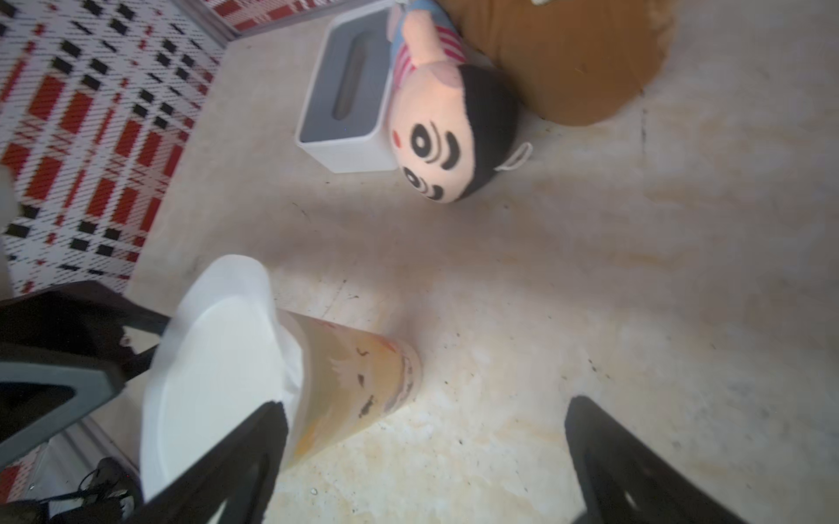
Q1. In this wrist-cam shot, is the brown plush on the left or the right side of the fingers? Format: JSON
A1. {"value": "right"}

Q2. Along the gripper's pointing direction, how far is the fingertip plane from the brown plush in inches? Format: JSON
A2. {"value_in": 7.2}

